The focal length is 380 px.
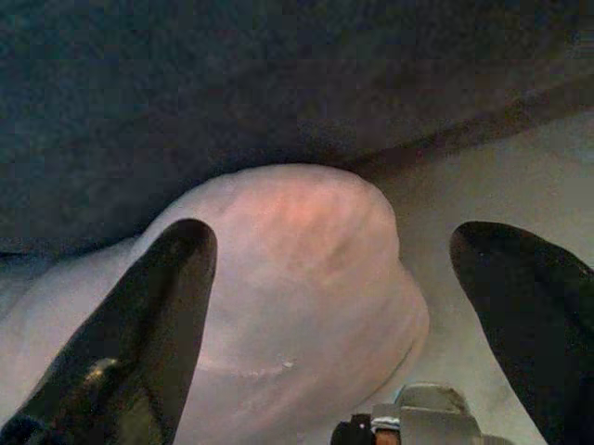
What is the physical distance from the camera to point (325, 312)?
0.187 metres

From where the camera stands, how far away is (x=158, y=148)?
150mm

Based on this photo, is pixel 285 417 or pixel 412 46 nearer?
pixel 412 46

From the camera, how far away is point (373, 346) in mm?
240

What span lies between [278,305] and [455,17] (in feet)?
0.430

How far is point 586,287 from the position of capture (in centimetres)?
6.4

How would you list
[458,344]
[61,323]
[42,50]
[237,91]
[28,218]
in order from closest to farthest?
[42,50], [237,91], [28,218], [61,323], [458,344]

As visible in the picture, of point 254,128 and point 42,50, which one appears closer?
point 42,50

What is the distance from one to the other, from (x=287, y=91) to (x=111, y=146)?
0.233 ft

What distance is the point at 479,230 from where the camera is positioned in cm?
9.4

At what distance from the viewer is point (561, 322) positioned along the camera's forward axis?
6.5 centimetres

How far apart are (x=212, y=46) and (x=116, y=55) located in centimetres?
2.8

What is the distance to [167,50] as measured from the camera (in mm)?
112

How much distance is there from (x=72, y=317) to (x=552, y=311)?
0.228 metres

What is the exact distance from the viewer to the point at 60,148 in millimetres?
140

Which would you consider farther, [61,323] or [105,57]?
[61,323]

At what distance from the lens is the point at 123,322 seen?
6.2 cm

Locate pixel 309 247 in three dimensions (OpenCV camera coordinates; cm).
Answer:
(0.7, 1.4, 16.5)

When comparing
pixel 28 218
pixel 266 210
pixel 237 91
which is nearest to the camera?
pixel 237 91

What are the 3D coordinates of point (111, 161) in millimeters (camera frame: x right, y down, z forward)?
(-75, -22, 153)

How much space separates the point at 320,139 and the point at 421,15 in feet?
0.210

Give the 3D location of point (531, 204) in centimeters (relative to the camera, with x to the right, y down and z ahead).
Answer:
(26.3, -1.2, 40.9)
